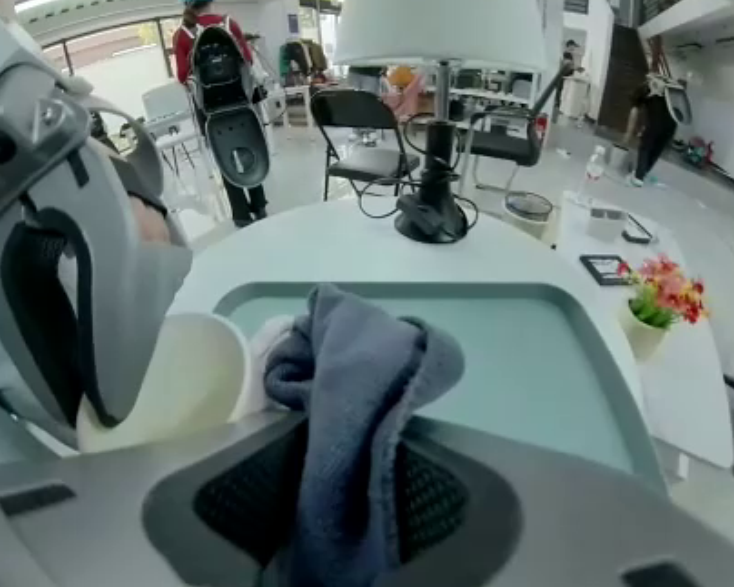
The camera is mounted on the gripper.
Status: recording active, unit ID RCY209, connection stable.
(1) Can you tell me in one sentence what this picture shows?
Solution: A robot gripper holds a grey-blue cloth over a green tray on a white table, with a lamp, chairs and people in a bright room behind it.
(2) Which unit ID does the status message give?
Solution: Unit ID RCY209
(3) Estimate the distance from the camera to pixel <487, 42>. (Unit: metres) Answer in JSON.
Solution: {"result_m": 0.152}
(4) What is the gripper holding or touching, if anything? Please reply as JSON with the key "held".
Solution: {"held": "grey-blue cloth"}
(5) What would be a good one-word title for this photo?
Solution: Tabletop
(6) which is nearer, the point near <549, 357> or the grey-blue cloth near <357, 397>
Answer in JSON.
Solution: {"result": "grey-blue cloth"}
